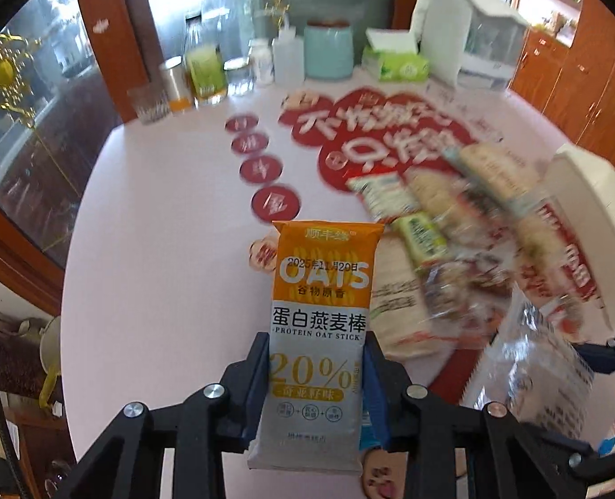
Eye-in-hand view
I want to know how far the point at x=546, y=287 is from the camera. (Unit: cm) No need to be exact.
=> Around 25 centimetres.
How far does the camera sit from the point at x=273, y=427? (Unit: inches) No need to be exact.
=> Around 4 inches.
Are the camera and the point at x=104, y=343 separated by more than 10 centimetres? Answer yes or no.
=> Yes.
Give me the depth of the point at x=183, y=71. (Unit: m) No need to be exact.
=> Around 0.40 metres.
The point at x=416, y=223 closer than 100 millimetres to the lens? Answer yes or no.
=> No.
